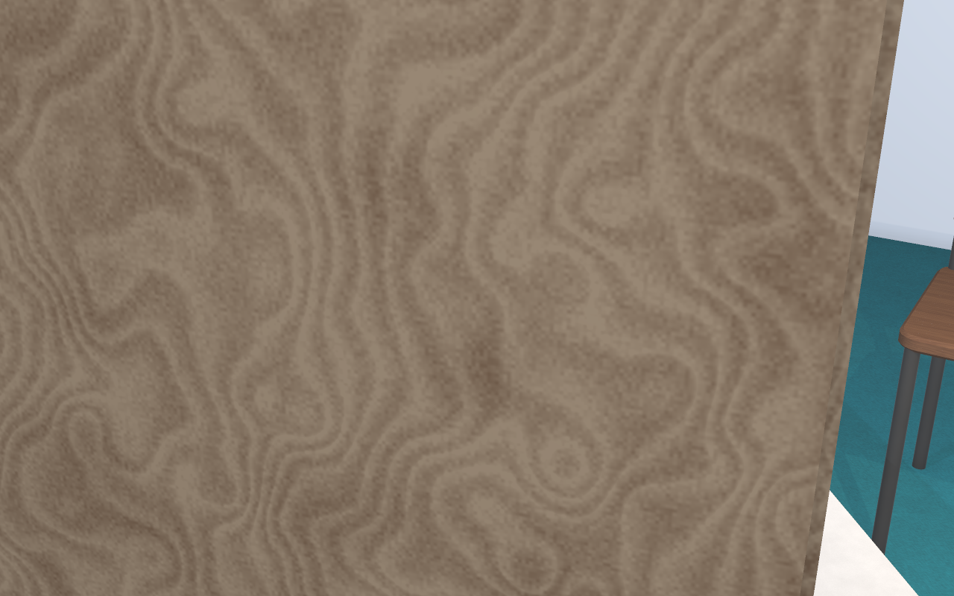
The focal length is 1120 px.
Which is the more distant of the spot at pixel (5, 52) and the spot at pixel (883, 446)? I think the spot at pixel (883, 446).
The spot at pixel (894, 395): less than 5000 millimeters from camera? Yes.
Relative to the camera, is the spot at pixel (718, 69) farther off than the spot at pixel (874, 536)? No.
